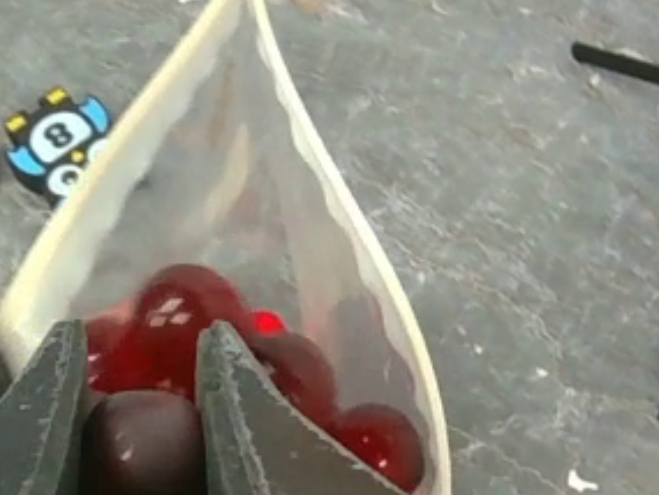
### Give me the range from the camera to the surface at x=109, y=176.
Its depth is about 18.8 centimeters.

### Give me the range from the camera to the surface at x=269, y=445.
Its depth is about 9.7 centimeters.

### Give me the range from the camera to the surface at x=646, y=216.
Its depth is about 46.6 centimeters.

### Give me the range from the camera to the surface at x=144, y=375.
Its depth is about 16.1 centimeters.

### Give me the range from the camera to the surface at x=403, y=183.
Its depth is about 47.8 centimeters.

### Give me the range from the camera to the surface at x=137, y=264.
Its depth is about 19.7 centimeters.

